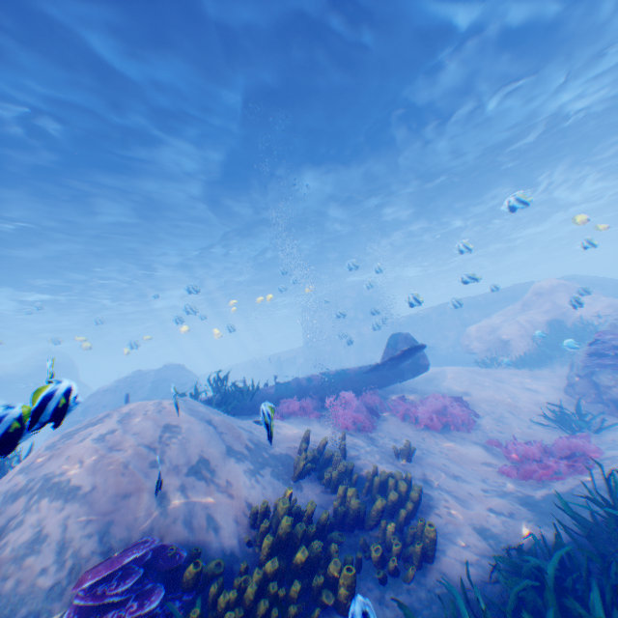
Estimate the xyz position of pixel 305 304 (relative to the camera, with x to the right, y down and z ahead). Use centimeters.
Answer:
(-39, -50, 3559)

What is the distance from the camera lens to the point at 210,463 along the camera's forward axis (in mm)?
5508

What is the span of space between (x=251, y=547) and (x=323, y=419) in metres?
5.04

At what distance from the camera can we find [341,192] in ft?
56.9

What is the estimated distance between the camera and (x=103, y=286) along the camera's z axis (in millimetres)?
23500

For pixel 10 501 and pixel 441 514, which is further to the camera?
pixel 441 514

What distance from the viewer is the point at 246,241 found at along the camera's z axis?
2108 cm

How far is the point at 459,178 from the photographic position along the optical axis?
18.5m

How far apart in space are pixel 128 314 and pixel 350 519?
33608mm

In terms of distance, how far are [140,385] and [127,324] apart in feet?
69.5

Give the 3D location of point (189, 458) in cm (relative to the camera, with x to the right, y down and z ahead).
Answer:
(-209, 262, 543)

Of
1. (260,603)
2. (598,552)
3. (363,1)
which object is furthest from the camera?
(363,1)

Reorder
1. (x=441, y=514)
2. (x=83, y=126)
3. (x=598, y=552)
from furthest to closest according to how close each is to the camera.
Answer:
(x=83, y=126) > (x=441, y=514) > (x=598, y=552)

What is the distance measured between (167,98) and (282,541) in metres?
11.9

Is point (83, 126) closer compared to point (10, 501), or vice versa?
point (10, 501)

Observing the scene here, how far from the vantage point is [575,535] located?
200 inches

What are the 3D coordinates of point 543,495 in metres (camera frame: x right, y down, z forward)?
(4.92, 3.93, 6.49)

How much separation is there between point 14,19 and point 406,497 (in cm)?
1335

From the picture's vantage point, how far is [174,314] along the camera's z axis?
1431 inches

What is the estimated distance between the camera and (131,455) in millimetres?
5207

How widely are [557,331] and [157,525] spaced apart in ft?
64.3

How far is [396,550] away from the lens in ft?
15.2

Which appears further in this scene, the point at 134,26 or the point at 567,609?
the point at 134,26
